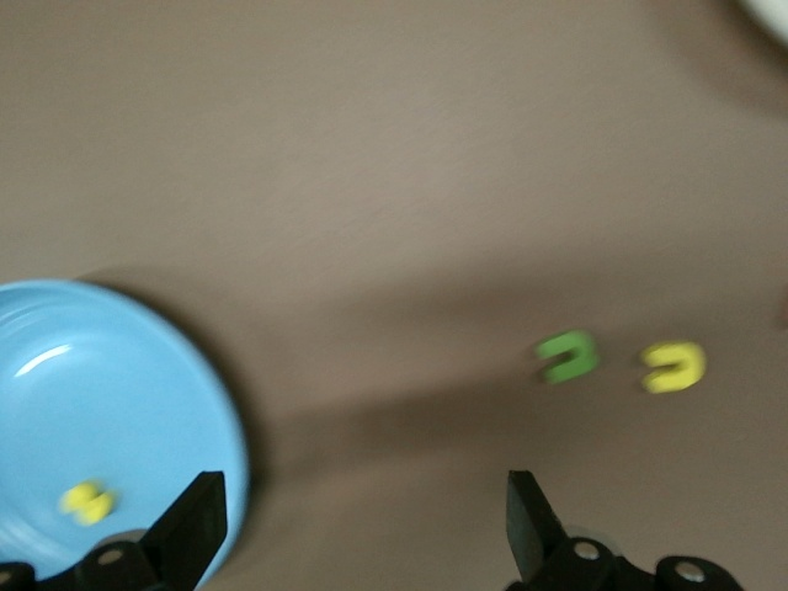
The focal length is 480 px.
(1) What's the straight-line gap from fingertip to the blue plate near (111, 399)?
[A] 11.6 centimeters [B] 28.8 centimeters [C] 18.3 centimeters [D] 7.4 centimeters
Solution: C
